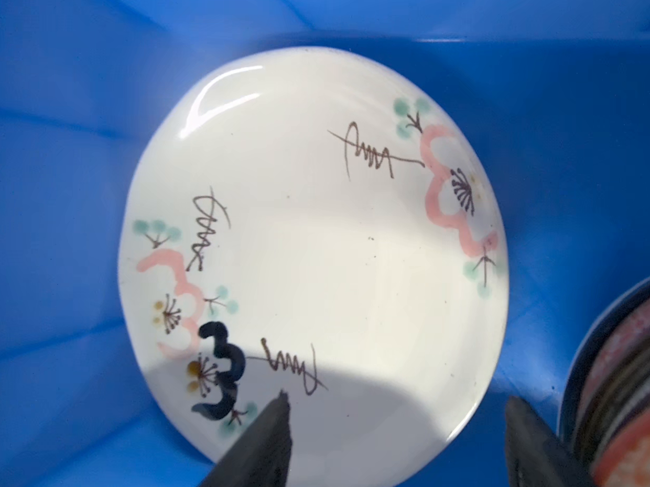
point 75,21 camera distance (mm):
182
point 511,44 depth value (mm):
140
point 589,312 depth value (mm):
138
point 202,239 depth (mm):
212
